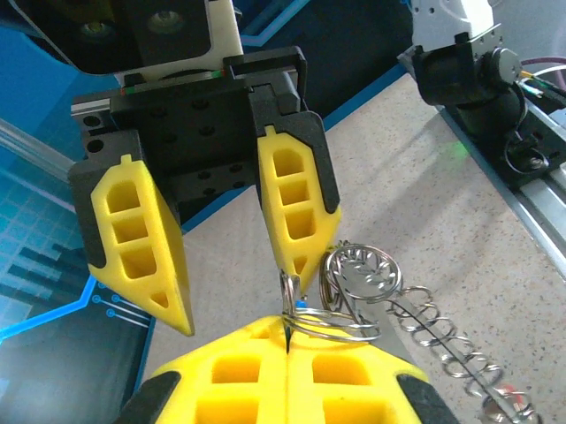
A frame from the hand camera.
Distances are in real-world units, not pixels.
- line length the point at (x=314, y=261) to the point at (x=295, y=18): 0.628 m
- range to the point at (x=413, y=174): 0.493 m
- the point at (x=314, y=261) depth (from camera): 0.121 m
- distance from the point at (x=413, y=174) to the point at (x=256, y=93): 0.412 m
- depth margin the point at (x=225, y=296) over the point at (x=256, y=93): 0.509 m
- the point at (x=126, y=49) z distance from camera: 0.099 m
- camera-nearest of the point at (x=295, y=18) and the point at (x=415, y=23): the point at (x=415, y=23)
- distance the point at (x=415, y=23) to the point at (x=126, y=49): 0.355 m
